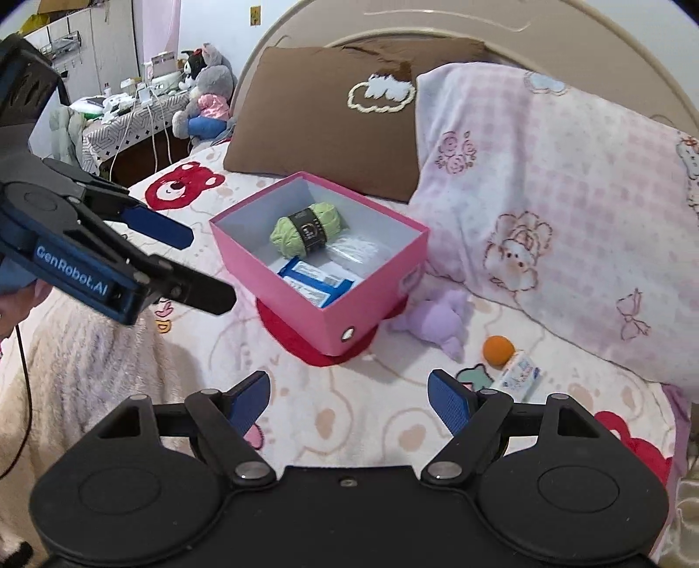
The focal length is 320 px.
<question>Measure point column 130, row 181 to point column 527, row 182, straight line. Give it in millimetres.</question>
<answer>1397 mm</answer>
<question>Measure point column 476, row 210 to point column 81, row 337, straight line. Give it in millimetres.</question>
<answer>536 mm</answer>
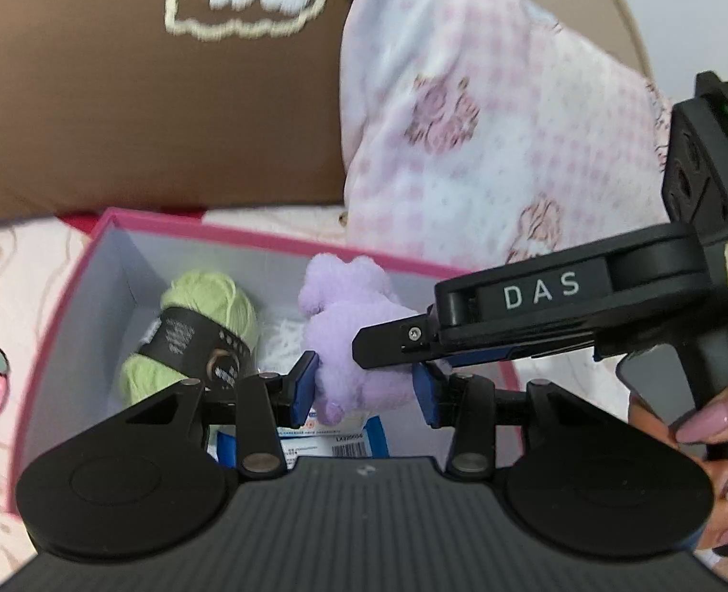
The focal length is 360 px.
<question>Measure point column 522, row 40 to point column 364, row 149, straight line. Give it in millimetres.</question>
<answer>198 mm</answer>
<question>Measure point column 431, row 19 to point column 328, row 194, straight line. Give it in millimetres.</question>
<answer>204 mm</answer>
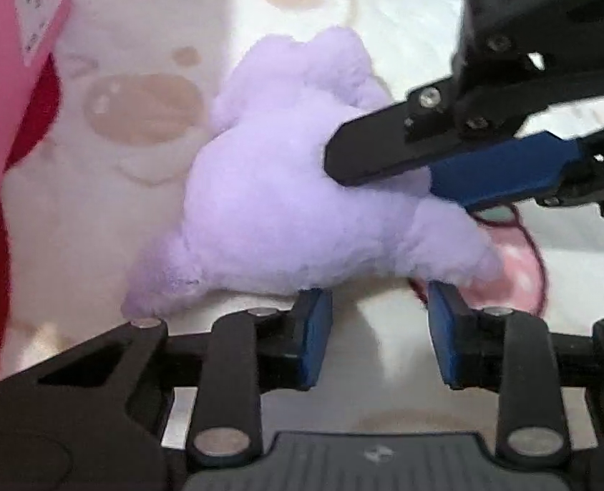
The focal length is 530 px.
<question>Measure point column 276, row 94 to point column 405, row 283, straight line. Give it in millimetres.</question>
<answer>74 mm</answer>
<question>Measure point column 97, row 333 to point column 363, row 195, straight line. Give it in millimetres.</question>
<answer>86 mm</answer>
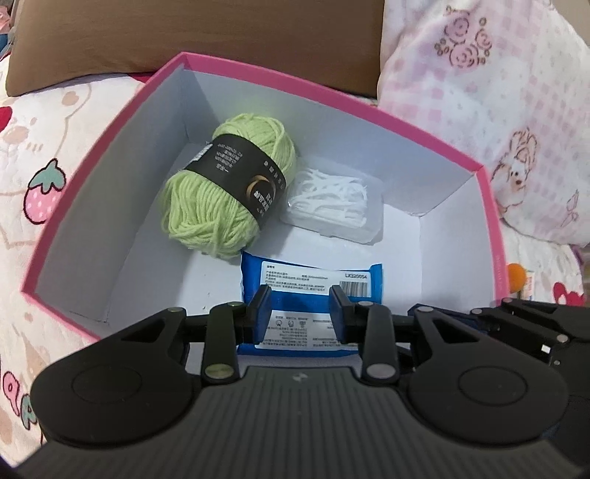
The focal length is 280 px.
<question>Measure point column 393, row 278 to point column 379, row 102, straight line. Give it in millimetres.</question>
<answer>185 mm</answer>
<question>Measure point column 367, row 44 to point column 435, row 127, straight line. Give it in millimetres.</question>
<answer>124 mm</answer>
